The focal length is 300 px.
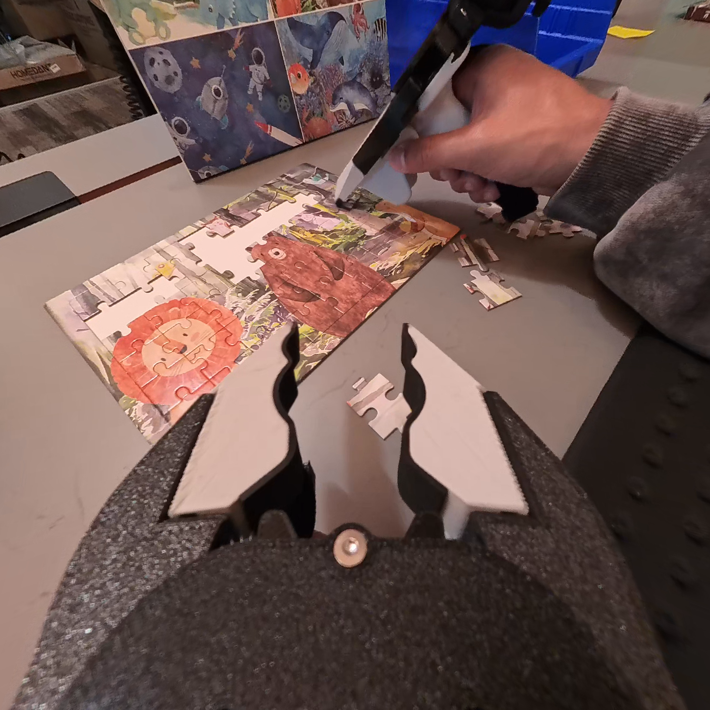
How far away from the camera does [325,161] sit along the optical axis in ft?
1.20

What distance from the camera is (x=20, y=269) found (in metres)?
0.27

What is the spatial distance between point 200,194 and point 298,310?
8.55 inches

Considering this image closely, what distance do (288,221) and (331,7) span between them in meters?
0.26

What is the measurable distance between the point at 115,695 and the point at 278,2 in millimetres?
491

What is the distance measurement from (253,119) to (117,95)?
3.29m

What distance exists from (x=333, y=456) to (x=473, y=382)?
10.6cm

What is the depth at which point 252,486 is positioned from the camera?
0.214ft

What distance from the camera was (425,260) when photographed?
262mm

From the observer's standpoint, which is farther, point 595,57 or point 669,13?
point 669,13

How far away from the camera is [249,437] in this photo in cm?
7.7

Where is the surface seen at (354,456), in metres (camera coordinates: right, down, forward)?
(-0.001, 0.059, 0.174)

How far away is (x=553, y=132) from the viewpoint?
184 mm

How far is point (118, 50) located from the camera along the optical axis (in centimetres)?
126.1

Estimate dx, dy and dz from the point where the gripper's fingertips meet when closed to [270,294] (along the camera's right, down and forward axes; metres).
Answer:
(-0.070, -0.036, 0.094)

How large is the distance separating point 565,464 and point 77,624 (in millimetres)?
196

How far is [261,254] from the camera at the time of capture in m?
0.27

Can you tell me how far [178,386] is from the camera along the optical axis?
0.663 ft

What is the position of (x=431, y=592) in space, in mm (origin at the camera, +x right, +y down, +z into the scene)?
(12, 37, 46)

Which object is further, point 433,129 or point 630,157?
point 433,129

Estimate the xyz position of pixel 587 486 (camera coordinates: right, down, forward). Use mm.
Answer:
(115, 65, 147)

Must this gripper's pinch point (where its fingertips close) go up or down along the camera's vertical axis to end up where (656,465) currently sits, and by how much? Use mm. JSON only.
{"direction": "down", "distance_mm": 69}

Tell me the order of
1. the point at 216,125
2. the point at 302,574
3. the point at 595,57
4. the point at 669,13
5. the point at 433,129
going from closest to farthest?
the point at 302,574 → the point at 433,129 → the point at 216,125 → the point at 595,57 → the point at 669,13

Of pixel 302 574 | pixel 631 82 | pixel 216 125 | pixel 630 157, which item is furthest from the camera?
pixel 631 82

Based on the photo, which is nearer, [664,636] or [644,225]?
[664,636]

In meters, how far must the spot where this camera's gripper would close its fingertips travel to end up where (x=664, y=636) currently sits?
0.17

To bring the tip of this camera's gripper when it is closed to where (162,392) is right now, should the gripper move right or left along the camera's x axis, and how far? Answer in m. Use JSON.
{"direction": "left", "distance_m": 0.129}
